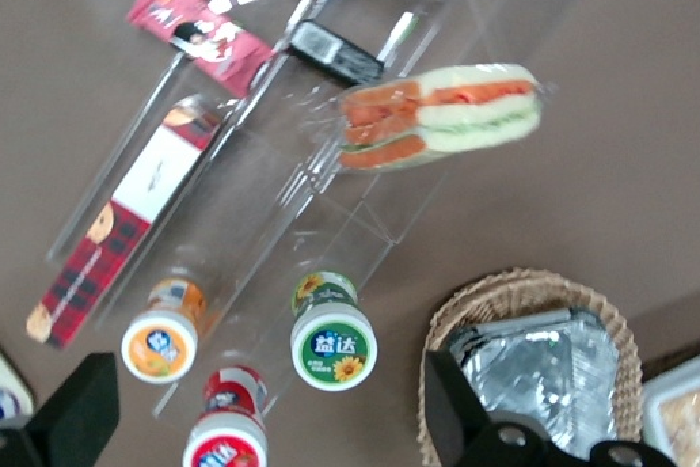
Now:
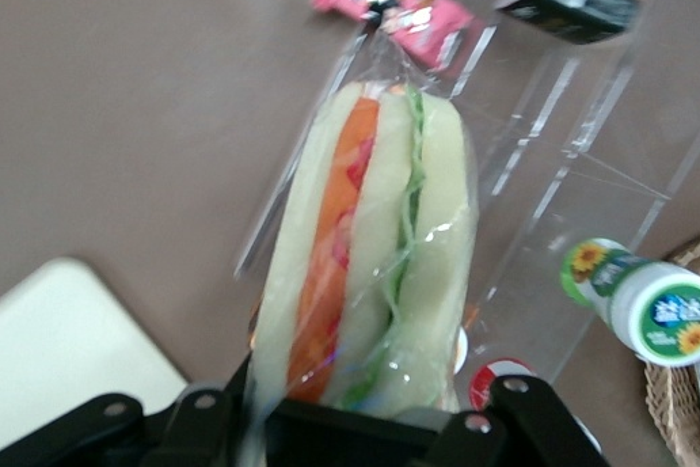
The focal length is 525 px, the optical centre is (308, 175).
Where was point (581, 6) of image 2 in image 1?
[332, 63]
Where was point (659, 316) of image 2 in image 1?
[318, 348]
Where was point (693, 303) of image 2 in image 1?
[349, 339]
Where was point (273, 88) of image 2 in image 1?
[101, 90]
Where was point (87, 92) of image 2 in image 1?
out of view
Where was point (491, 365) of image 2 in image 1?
[223, 371]
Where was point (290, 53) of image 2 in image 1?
[120, 60]
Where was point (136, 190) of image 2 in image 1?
out of view
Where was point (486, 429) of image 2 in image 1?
on the gripper
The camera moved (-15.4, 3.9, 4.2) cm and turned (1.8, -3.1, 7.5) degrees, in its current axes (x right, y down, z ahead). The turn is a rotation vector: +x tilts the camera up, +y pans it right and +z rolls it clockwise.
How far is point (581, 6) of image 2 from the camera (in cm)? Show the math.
Match in image 1: (332, 63)
Lens distortion: small
Corrected for the turn = (332, 63) rotated by (-1.8, 3.1, -7.5) degrees = (347, 76)
Disparity in x = 347 − 581 = -234 px
Pixels from centre = 347 − 308 = 39 px
Depth = (focal length × move right − pixels from centre × move ahead) / disparity = (525 × (-15.4) − 39 × 4.2) / (-234) = (-8085 − 163.8) / (-234) = -8248.8 / (-234) = 35.3 cm
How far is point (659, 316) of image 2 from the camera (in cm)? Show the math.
Match in image 1: (318, 348)
Lens distortion: small
Corrected for the turn = (318, 348) rotated by (-1.8, 3.1, -7.5) degrees = (371, 362)
Disparity in x = 371 − 659 = -288 px
Pixels from centre = 371 − 308 = 63 px
Depth = (focal length × move right − pixels from centre × move ahead) / disparity = (525 × (-15.4) − 63 × 4.2) / (-288) = (-8085 − 264.6) / (-288) = -8349.6 / (-288) = 29.0 cm
